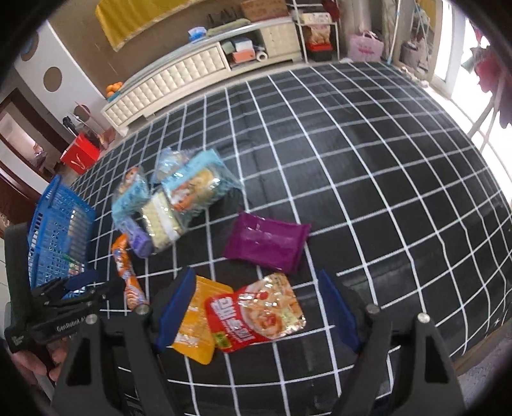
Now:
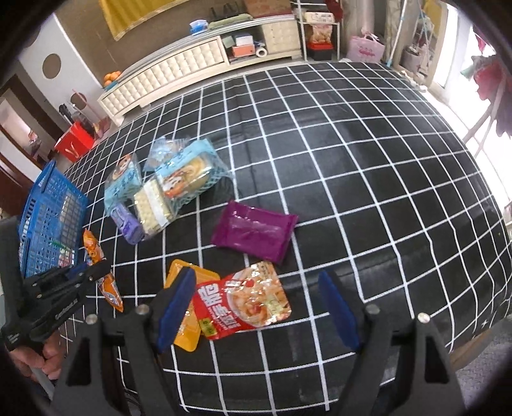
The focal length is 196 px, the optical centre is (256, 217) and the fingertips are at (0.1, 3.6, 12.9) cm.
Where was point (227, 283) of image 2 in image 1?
[241, 296]
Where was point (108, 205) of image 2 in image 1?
[116, 218]
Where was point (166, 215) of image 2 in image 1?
[176, 229]
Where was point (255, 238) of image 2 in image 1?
[267, 249]
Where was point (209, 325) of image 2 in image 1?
[223, 339]
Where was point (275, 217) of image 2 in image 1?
[287, 227]
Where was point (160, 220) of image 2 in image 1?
[170, 234]
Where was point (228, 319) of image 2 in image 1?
[243, 332]
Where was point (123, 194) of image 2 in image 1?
[130, 207]
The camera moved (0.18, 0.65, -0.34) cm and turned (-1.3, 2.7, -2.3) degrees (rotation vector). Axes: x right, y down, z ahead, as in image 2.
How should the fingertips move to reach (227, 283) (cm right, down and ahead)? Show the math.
Match in image 1: (241, 296)
Lens distortion: small
Corrected for the turn = (241, 296) rotated by (1.3, -2.7, 2.3) degrees = (229, 290)
Shift in y = 290 - 283 = 7 px, too small to triangulate
Depth ≈ 17.6 cm
Right of the camera ≈ -2.8 cm
Down from the camera ≈ 6.2 cm
Offset = (right, down, depth) - fingertips = (-2.8, 6.2, 17.6) - (0.1, 3.6, 12.9) = (-2.9, 2.6, 4.7) cm
Between the fingers? no
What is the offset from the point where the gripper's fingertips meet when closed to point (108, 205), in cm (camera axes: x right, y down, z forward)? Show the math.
Match in image 1: (116, 218)
Lens distortion: too large to triangulate
Depth ≈ 23.2 cm
Right of the camera ≈ -22.2 cm
Down from the camera ≈ -1.8 cm
Offset = (right, down, depth) - fingertips = (-22.2, -1.8, 23.2) - (0.1, 3.6, 12.9) = (-22.3, -5.4, 10.3) cm
Between the fingers? no
